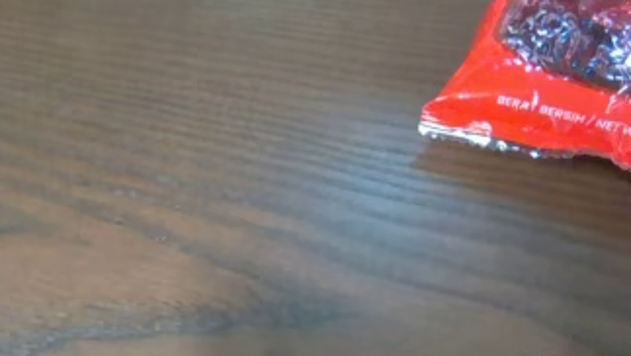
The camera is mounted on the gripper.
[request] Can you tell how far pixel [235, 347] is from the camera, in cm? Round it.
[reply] 19
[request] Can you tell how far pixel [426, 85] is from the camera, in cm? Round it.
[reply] 24
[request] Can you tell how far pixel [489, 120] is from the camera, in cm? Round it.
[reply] 21
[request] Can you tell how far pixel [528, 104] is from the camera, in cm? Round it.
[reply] 20
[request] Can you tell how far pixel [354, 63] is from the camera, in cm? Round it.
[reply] 24
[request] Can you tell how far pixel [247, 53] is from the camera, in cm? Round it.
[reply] 25
